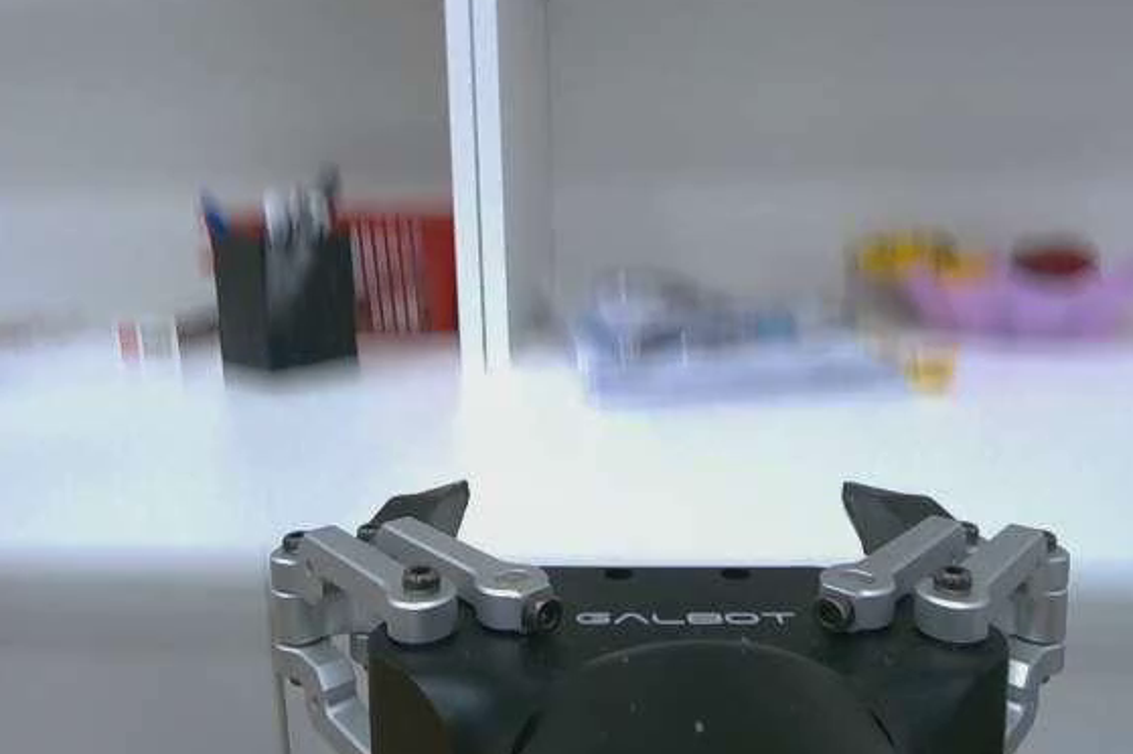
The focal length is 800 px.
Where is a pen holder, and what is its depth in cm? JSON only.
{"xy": [284, 294], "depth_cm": 54.7}
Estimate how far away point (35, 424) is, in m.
0.464
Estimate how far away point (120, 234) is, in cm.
85.1
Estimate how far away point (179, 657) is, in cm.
31.2
